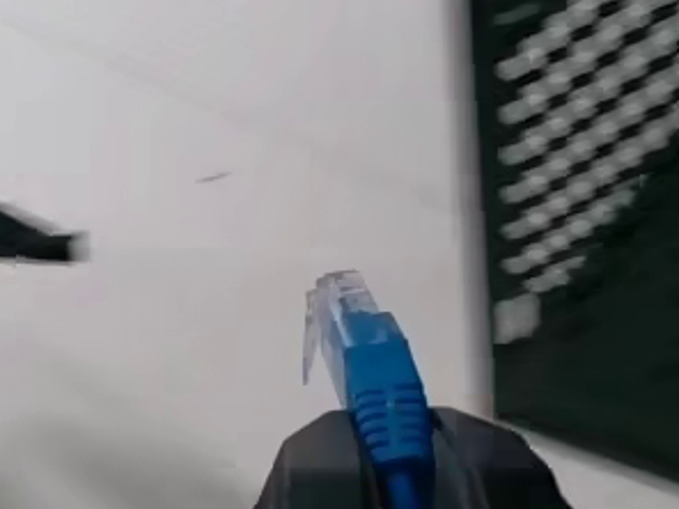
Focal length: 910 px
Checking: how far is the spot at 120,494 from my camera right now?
The spot at 120,494 is at a depth of 25.9 centimeters.
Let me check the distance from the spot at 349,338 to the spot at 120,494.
The distance from the spot at 349,338 to the spot at 120,494 is 17.7 centimeters.
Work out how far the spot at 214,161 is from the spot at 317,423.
As the crow flies, the spot at 214,161 to the spot at 317,423 is 32.9 centimeters.
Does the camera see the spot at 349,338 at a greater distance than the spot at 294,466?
yes
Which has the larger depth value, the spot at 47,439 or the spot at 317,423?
Of the two, the spot at 47,439 and the spot at 317,423, the farther is the spot at 47,439.
